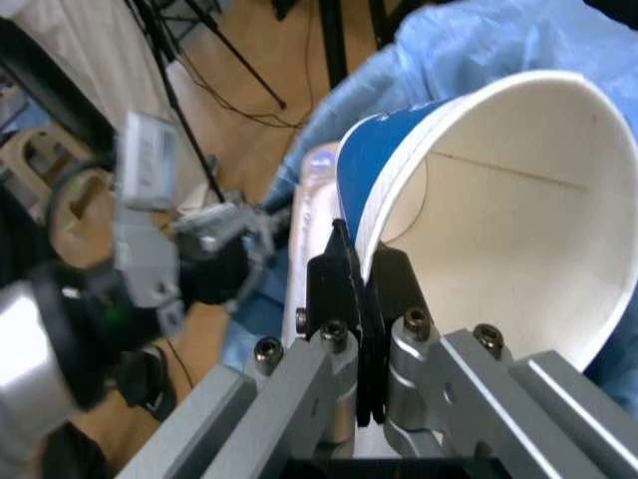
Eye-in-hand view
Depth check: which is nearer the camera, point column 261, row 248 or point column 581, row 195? Point column 581, row 195
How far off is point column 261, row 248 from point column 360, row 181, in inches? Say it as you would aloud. Four inches
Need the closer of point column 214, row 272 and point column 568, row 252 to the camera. Point column 568, row 252
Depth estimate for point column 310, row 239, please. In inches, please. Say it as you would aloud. Eight inches
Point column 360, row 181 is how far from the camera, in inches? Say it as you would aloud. Five inches
